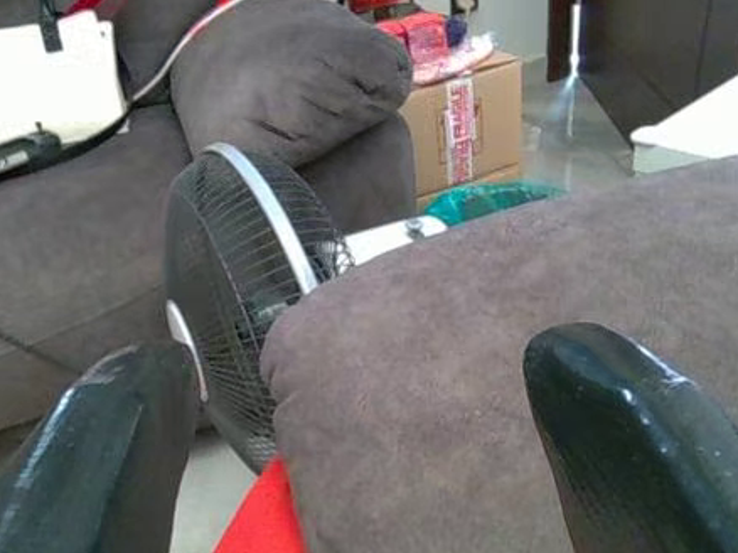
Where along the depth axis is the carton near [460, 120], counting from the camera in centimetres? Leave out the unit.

107.0

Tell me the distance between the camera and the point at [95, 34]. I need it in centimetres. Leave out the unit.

97.8

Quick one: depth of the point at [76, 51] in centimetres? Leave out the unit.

97.2

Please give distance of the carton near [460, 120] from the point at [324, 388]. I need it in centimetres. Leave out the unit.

80.6

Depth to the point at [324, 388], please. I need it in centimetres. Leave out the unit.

33.8

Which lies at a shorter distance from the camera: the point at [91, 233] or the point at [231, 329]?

point at [231, 329]

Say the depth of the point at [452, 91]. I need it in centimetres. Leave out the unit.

104.3

